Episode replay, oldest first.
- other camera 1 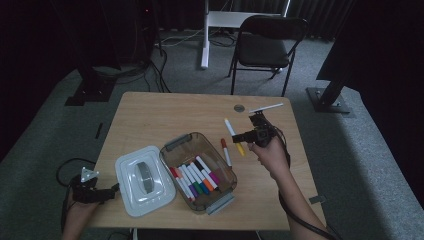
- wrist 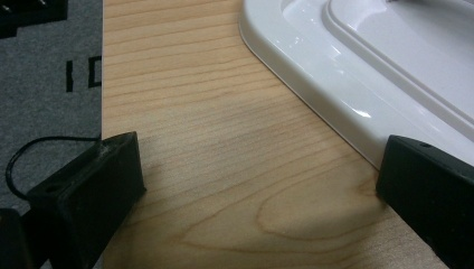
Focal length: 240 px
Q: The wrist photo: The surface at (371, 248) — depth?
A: I'd say 9.0 cm.
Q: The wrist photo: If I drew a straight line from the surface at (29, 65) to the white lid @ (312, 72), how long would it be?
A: Estimated: 117.5 cm.
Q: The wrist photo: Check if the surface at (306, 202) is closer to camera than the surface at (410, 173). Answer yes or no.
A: No
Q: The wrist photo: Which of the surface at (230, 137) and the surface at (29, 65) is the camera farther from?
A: The surface at (29, 65) sits farther back.
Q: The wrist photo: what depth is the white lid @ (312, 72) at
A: Depth: 10.9 cm.
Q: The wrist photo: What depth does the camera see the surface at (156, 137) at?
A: Depth: 10.8 cm.
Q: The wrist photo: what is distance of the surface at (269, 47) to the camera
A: 11.6 cm from the camera.
